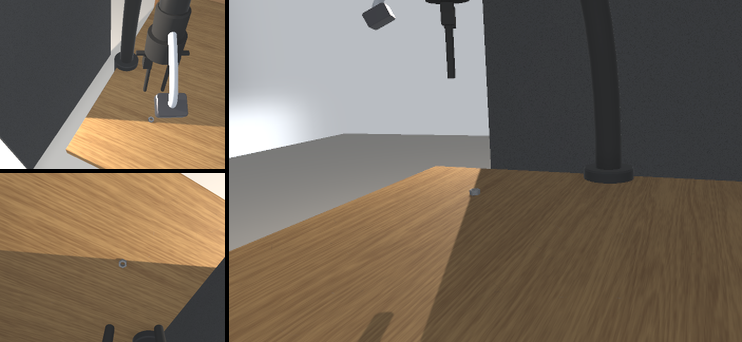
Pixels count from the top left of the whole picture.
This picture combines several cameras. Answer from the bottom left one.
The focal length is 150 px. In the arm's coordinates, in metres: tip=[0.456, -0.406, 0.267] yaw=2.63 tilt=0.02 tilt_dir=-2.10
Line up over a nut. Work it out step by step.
Nut: at (122, 265)
Spot straight below the gripper: (134, 250)
Error right in the image ≈ -0.025 m
Error up in the image ≈ -0.033 m
Image right, in the arm's axes = (cos(yaw), sin(yaw)) = (cos(2.63), sin(2.63)) = (-0.872, 0.490)
Image up, in the arm's axes = (-sin(yaw), cos(yaw)) = (-0.490, -0.872)
Move = error right × image right + error up × image up = -0.025 × (-0.872, 0.490) + (-0.033) × (-0.490, -0.872) = (0.038, 0.017) m
New position = tip + move = (0.456, -0.406) + (0.038, 0.017) = (0.494, -0.389) m
Distance to move = √(0.038² + 0.017²) = 0.042 m
Lined up before moving (within 0.02 m)? 0.042 ≥ 0.02, so no
